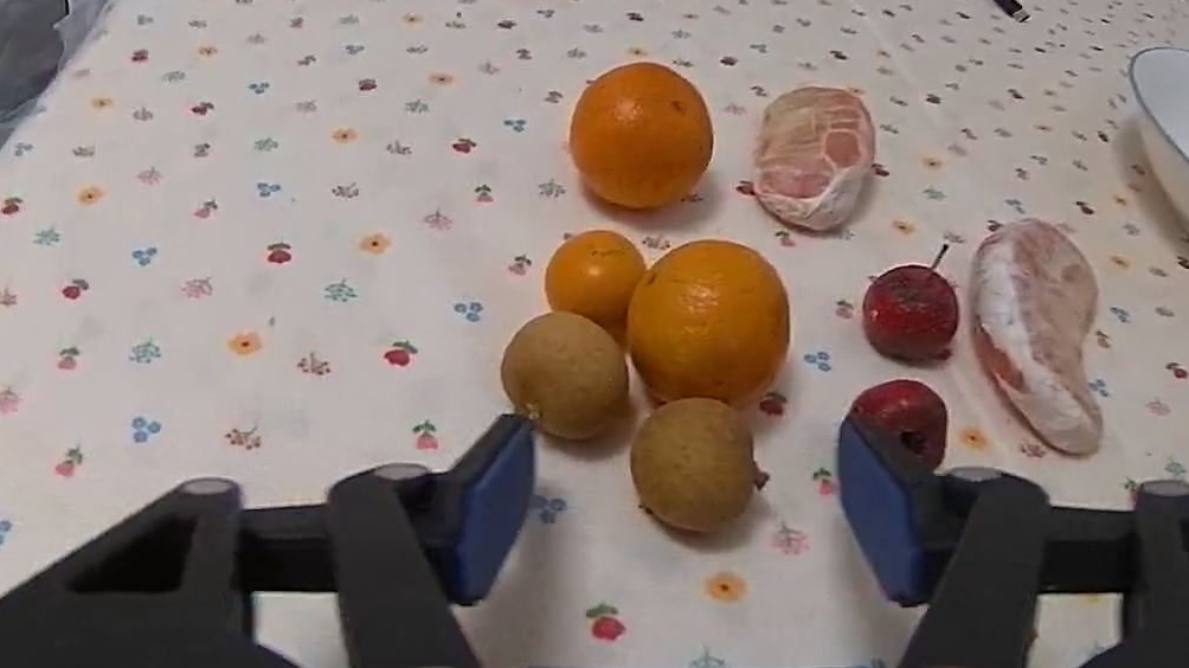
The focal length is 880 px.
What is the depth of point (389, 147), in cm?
25.5
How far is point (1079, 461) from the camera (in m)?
0.21
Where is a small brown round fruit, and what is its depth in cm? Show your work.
Pixel: (565, 372)
Endpoints: (519, 329), (611, 421)
Apparent size = √((611 - 519)² + (421 - 329)²) = 130 px
Physical size ≈ 2.7 cm
Distance = focal length · physical size / apparent size = 880 · 2.7 / 130 = 18.3 cm
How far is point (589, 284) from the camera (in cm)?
19.9
